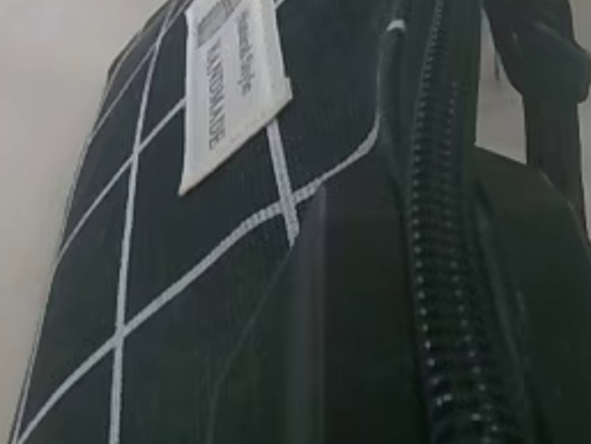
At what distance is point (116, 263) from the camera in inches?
6.55

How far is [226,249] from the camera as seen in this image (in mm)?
133

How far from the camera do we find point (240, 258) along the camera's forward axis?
128mm

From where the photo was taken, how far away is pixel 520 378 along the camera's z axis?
0.208 feet

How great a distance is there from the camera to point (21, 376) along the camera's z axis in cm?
19.6

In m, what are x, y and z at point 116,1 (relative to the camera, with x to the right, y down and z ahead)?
(-0.064, -0.080, 0.327)

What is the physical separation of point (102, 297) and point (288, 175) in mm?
54

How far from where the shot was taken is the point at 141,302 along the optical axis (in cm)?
15.1

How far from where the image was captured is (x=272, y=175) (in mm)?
129

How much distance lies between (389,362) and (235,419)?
12 millimetres

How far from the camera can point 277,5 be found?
157 millimetres

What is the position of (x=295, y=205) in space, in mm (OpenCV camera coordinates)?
(0, -2, 119)

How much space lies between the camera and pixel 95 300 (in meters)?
0.17

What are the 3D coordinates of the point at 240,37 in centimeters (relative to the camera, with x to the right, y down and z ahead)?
(-1.0, -3.3, 16.0)
